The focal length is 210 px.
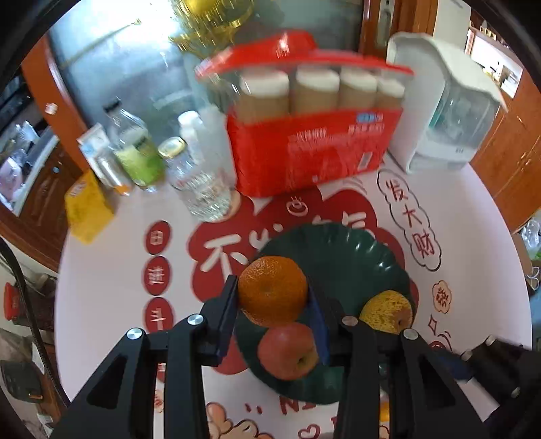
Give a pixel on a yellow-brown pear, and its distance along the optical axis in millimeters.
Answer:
(387, 312), 189 millimeters

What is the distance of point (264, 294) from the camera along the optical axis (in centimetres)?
10.1

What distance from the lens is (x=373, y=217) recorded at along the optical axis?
1.048ft

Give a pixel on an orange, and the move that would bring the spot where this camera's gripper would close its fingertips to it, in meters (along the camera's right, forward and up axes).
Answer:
(272, 290), offset (0.002, -0.029, 0.004)

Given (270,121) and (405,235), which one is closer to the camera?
(270,121)

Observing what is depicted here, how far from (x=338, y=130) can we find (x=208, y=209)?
0.737ft

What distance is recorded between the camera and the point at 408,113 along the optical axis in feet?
0.900

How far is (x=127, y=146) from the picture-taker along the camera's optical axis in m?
0.270

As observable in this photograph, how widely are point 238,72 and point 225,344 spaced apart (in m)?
0.235

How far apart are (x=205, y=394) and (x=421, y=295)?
345 mm

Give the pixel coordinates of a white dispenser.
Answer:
[445,104]

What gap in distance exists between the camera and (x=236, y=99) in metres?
0.196

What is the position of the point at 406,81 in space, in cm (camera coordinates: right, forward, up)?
(23.1, 22.6, 24.9)

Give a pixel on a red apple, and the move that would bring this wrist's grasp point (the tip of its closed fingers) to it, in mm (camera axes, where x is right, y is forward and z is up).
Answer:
(289, 350), offset (20, 47, -83)

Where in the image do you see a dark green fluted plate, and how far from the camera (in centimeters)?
(340, 249), 27.7 centimeters

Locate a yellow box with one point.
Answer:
[87,206]

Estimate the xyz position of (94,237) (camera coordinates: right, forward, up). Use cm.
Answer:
(-36.1, 31.8, -1.9)

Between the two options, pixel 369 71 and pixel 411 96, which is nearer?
pixel 369 71

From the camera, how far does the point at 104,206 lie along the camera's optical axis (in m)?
0.313

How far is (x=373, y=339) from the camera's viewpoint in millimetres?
64

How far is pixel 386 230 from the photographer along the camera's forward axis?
30.7 centimetres

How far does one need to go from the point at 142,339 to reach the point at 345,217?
31.8 centimetres

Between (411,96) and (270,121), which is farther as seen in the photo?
(411,96)
